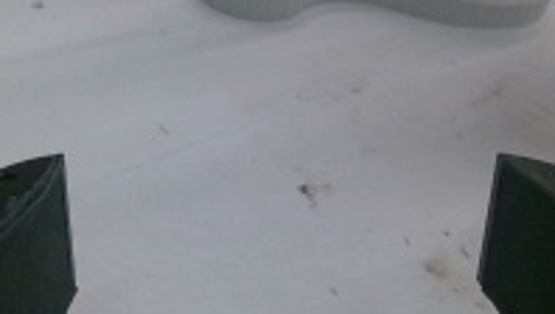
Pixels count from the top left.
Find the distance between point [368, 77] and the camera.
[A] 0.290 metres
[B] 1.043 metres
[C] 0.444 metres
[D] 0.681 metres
[A] 0.290 metres
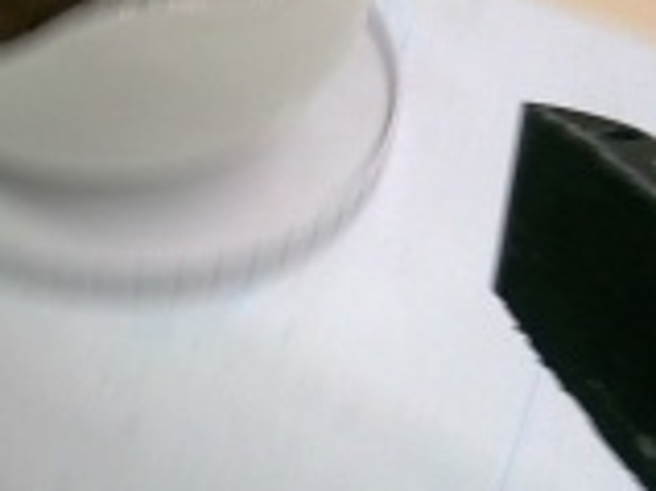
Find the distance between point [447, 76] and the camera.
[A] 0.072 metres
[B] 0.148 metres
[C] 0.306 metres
[C] 0.306 metres
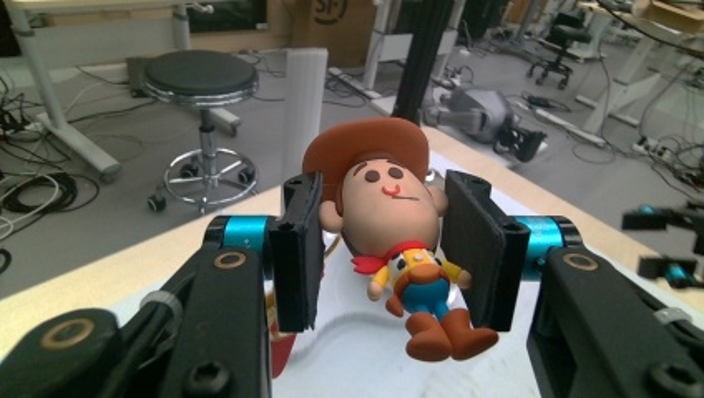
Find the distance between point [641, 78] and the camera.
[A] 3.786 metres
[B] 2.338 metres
[B] 2.338 metres
